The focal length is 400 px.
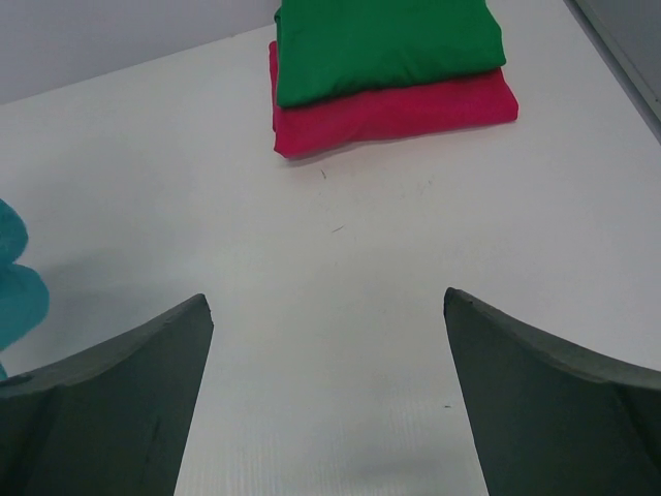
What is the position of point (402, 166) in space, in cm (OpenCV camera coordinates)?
(6.7, -8.6, 38.8)

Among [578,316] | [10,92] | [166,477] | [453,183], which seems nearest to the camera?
[166,477]

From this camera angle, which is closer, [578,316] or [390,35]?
[578,316]

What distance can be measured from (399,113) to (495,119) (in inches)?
3.62

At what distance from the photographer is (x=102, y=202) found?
1.519 feet

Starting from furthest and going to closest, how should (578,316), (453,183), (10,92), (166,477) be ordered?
(10,92) > (453,183) > (578,316) > (166,477)

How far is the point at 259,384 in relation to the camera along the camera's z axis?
0.32m

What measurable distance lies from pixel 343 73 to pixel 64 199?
0.37 m

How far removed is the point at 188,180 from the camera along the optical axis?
1.465 ft

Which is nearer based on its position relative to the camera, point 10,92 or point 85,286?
point 85,286

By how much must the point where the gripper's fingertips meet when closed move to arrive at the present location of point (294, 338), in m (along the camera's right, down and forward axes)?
(-0.031, 0.051, 0.179)

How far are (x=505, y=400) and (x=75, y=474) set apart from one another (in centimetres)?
9.3

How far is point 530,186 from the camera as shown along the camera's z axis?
1.140ft

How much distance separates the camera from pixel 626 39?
435 mm

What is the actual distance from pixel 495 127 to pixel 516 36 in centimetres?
14.4

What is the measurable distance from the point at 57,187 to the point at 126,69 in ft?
0.72

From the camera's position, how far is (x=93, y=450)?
75 mm

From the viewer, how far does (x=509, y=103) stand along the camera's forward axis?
373 mm

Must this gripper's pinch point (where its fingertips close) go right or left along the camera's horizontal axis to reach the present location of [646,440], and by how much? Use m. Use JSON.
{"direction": "right", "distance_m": 0.045}

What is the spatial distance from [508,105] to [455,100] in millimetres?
49

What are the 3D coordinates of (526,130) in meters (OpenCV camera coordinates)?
(0.184, -0.119, 0.377)

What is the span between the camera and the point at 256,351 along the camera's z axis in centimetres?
33.1

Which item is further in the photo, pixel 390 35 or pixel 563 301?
pixel 390 35

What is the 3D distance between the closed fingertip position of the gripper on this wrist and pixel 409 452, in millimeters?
178

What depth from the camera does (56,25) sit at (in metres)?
0.54

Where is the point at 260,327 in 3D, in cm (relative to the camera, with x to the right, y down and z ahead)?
(-6.2, 6.2, 34.1)

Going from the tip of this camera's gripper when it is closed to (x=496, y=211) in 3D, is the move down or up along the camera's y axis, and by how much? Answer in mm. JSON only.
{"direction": "up", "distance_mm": 56}
